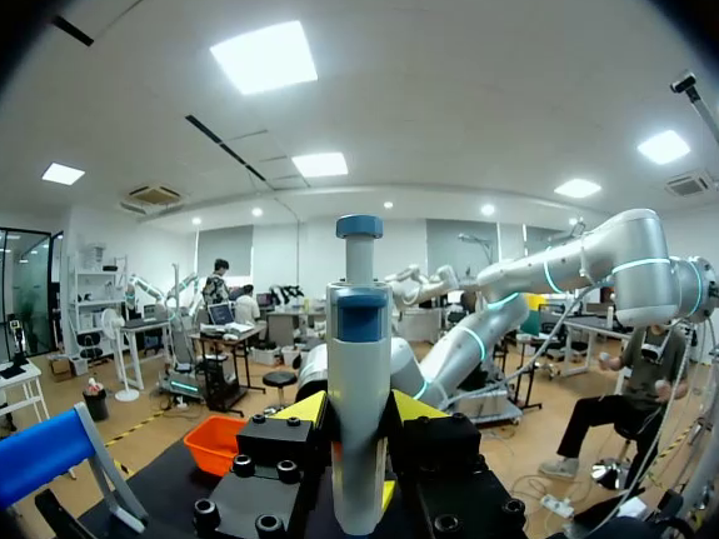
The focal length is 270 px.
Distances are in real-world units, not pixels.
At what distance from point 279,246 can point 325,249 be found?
928 mm

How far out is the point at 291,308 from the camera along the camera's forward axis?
14.349ft

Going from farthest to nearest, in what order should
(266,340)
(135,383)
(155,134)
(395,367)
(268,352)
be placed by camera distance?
(266,340) > (268,352) > (135,383) > (155,134) > (395,367)

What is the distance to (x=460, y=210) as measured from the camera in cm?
465.4

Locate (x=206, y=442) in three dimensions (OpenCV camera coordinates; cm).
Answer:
(-38.6, 42.3, 47.8)

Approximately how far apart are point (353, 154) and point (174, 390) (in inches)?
127.76

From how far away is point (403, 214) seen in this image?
5.078 m

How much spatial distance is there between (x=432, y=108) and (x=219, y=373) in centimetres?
319.9

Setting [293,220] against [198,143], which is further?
[293,220]

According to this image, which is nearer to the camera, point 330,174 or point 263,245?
point 330,174

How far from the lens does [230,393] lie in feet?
7.678

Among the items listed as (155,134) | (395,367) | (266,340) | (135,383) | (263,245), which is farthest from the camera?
(263,245)

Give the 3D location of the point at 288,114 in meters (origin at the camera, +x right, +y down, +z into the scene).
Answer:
(-0.602, -1.357, 1.958)

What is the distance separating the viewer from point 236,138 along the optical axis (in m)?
2.206

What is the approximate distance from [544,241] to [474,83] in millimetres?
4790

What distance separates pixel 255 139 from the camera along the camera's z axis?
2.297 metres

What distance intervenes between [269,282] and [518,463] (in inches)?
191.61

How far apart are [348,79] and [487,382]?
8.639ft

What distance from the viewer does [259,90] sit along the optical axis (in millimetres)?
1574

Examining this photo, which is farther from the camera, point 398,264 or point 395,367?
point 398,264

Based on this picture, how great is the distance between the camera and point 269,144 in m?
2.453

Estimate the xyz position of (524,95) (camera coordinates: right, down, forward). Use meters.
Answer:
(1.278, -1.403, 1.442)

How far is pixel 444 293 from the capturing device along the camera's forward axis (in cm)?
159.8
